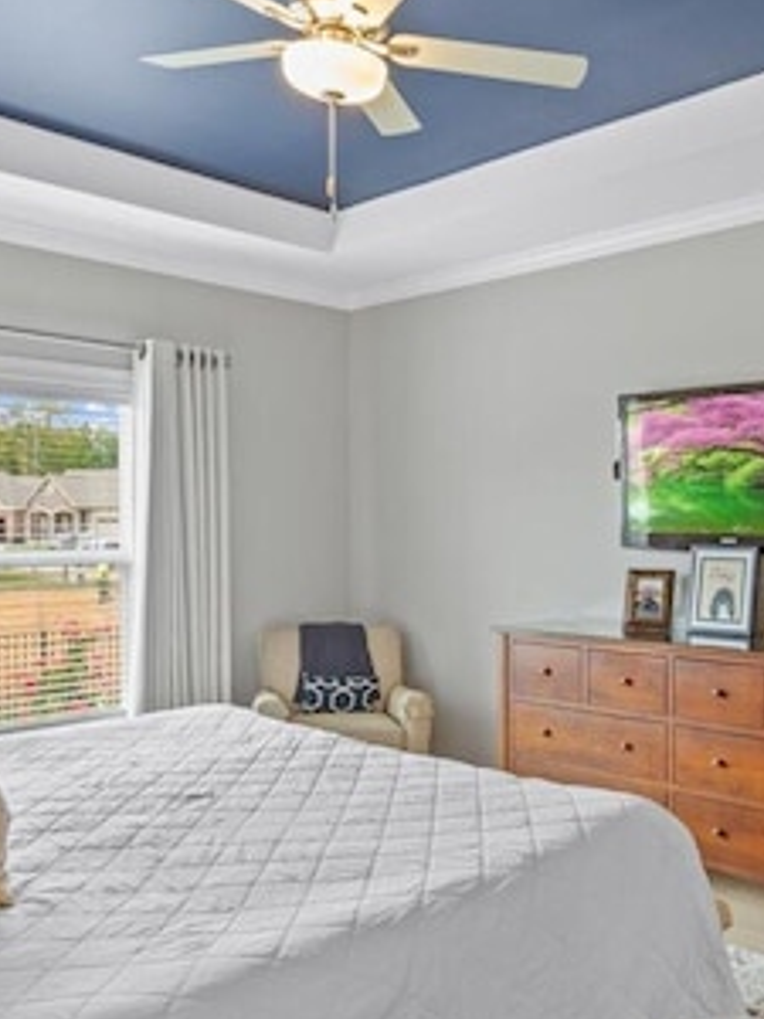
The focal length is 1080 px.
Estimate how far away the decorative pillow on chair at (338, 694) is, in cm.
482.8
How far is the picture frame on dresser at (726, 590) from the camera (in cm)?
392.0
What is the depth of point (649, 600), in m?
4.051
